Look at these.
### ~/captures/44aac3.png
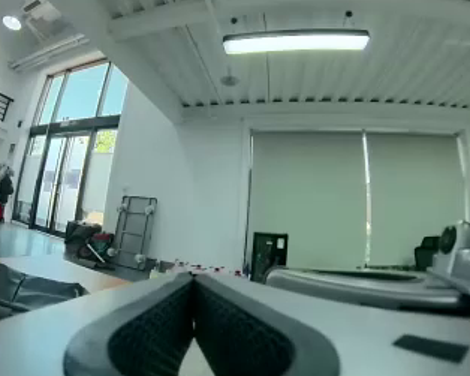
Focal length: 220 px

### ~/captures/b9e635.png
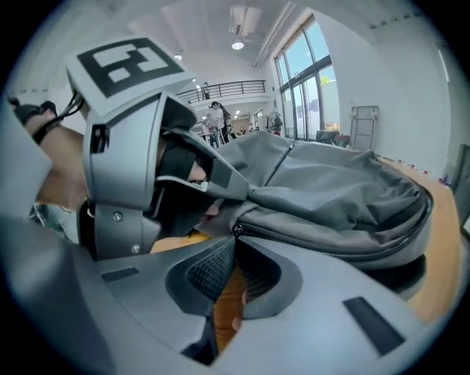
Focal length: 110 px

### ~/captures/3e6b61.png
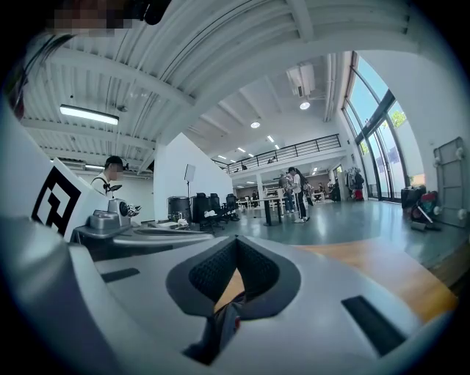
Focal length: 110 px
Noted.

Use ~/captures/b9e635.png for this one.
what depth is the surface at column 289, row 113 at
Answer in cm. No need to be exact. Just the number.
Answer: 392
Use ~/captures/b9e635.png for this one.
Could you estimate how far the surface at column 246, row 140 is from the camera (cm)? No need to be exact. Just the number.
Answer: 28
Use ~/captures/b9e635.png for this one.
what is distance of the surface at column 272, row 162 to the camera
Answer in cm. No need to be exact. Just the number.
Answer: 23
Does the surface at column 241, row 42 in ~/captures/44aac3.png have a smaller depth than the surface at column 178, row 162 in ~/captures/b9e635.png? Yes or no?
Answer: no
